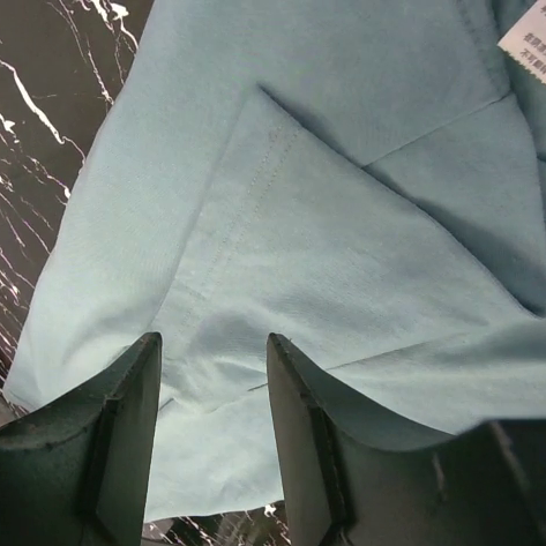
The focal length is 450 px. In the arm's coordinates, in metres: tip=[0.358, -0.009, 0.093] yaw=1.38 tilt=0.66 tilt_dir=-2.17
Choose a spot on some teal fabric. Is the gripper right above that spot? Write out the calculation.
Teal fabric: at (341, 176)
Going straight down, the gripper lands at: (310, 247)
Gap right in the image ≈ 0.009 m
Gap up in the image ≈ 0.035 m
Image right, in the arm's axes = (cos(yaw), sin(yaw)) = (cos(1.38), sin(1.38)) = (0.190, 0.982)
Image up, in the arm's axes = (-sin(yaw), cos(yaw)) = (-0.982, 0.190)
Move = gap right * image right + gap up * image up = 0.009 * (0.190, 0.982) + 0.035 * (-0.982, 0.190) = (-0.033, 0.015) m
Target = tip + move = (0.358, -0.009) + (-0.033, 0.015) = (0.325, 0.006) m
Distance to move = sqrt((-0.033)^2 + 0.015^2) = 0.036 m
Lined up (within 0.02 m)? 0.036 >= 0.02, so no
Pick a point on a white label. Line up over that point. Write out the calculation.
White label: at (545, 39)
Going straight down, the gripper lands at: (310, 247)
Gap right in the image ≈ 0.059 m
Gap up in the image ≈ 0.086 m
Image right, in the arm's axes = (cos(yaw), sin(yaw)) = (cos(1.38), sin(1.38)) = (0.190, 0.982)
Image up, in the arm's axes = (-sin(yaw), cos(yaw)) = (-0.982, 0.190)
Move = gap right * image right + gap up * image up = 0.059 * (0.190, 0.982) + 0.086 * (-0.982, 0.190) = (-0.073, 0.074) m
Target = tip + move = (0.358, -0.009) + (-0.073, 0.074) = (0.285, 0.065) m
Distance to move = sqrt((-0.073)^2 + 0.074^2) = 0.104 m
Lined up before moving (within 0.02 m)? 0.104 >= 0.02, so no
